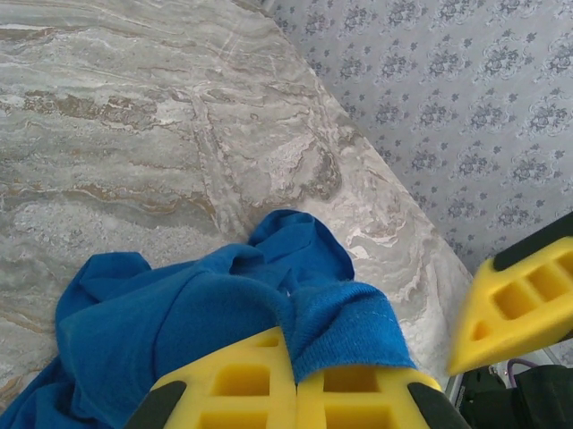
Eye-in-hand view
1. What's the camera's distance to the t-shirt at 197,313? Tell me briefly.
Looks like 12.4 centimetres.
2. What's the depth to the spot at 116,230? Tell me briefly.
Around 29.6 centimetres.
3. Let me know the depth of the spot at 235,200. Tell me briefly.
I'd estimate 38.9 centimetres.
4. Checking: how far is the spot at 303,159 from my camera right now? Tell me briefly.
Estimated at 50.1 centimetres.
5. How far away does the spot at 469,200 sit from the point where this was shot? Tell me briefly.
65.2 centimetres or so.
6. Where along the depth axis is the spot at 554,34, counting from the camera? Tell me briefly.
Depth: 50.3 centimetres.
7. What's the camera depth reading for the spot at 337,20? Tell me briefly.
Looks like 66.8 centimetres.
